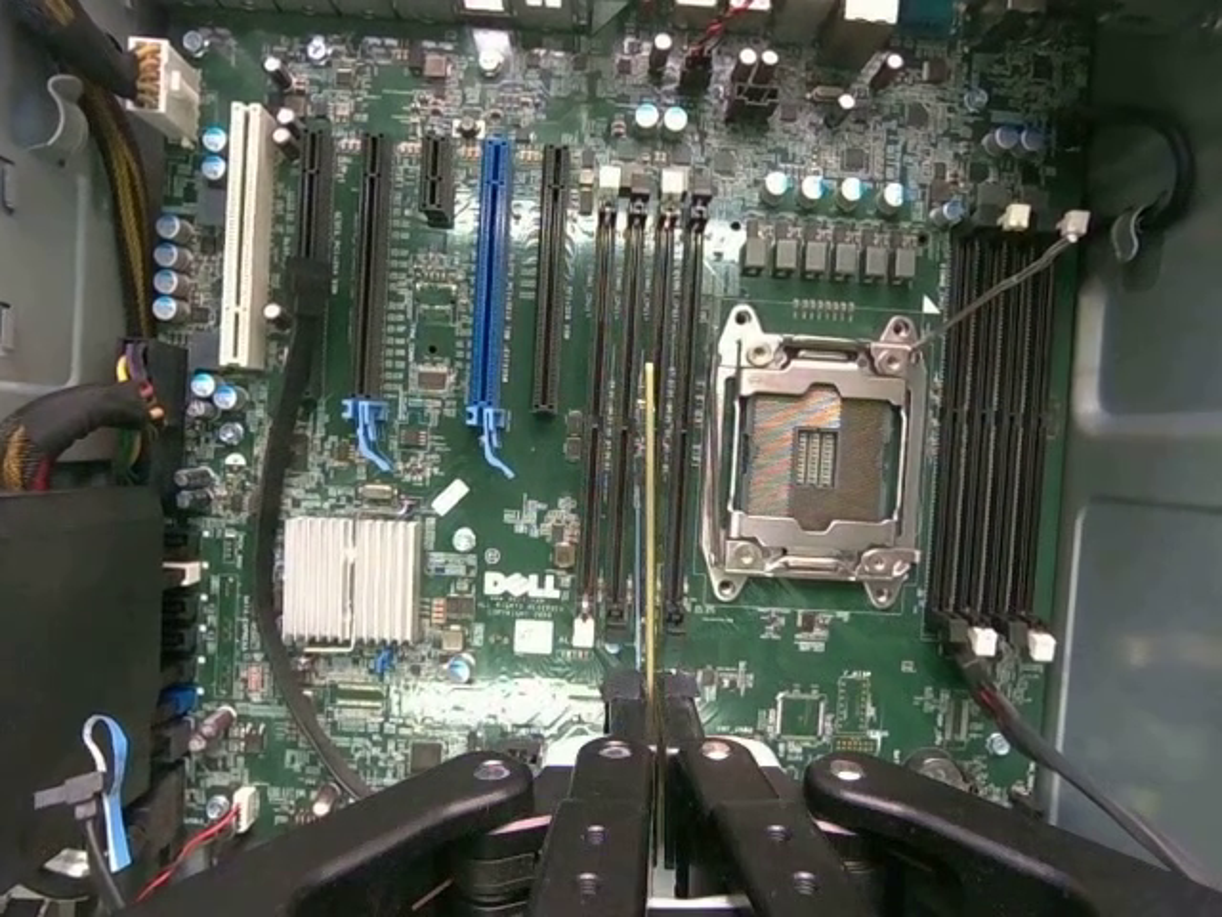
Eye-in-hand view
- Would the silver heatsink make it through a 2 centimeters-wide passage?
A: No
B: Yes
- A
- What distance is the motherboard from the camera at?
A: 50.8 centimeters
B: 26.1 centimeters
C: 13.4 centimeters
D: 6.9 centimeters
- B
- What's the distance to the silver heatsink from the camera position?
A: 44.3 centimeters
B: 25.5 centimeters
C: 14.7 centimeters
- B
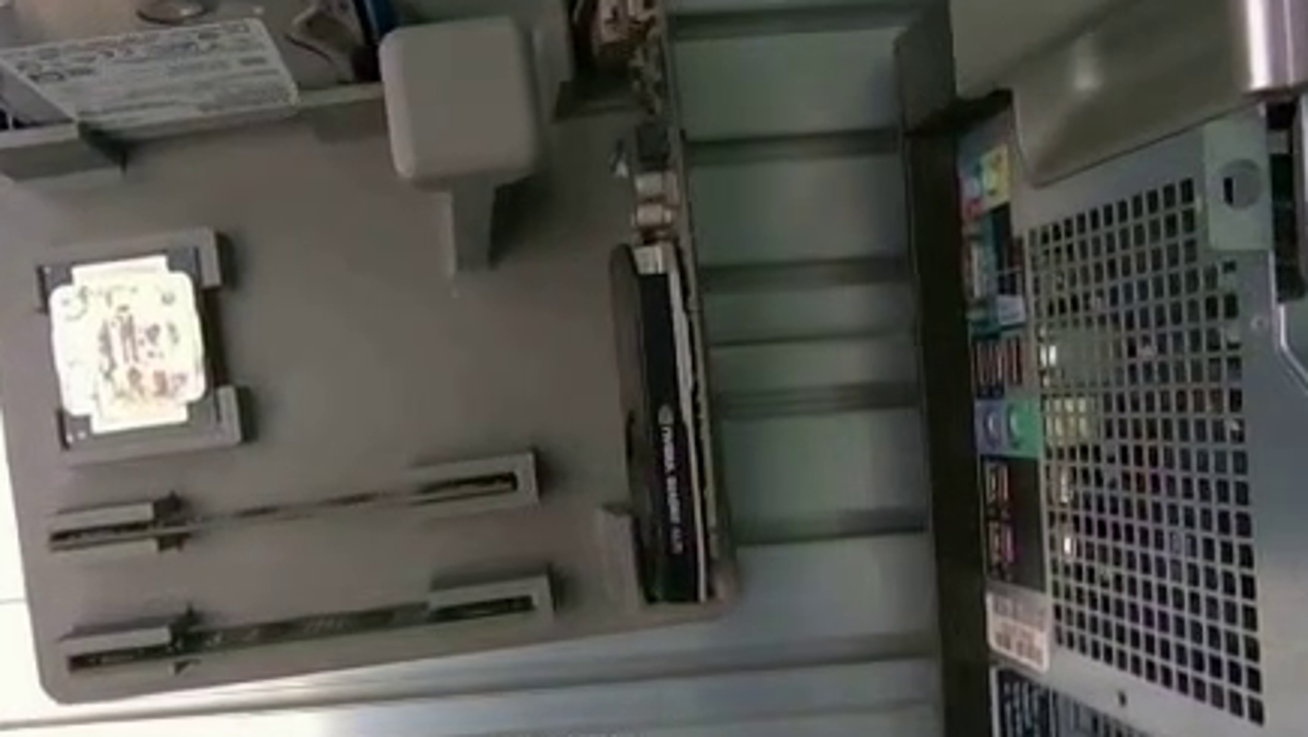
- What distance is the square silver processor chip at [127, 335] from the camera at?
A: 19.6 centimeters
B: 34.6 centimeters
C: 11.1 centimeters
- B
